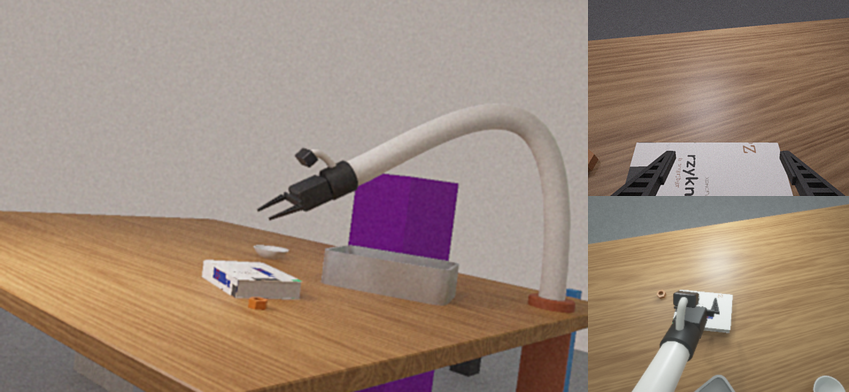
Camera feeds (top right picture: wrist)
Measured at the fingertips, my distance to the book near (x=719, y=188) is 10 cm.
